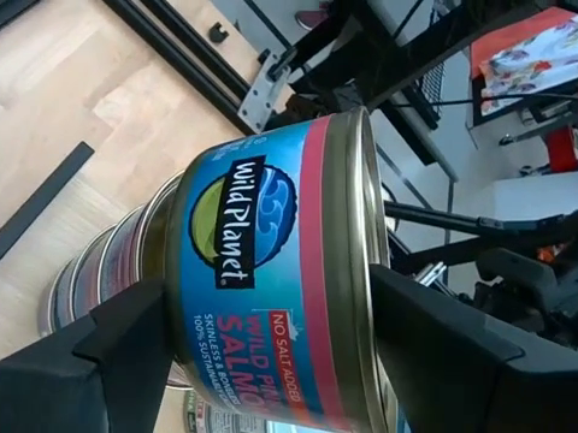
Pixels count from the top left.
Work out how far the gripper fingertips are from the blue-labelled salmon tin at pixel (257, 251). (in centimeters) Use a full sentence.

The blue-labelled salmon tin at pixel (257, 251) is located 2.3 cm from the end effector's fingertips.

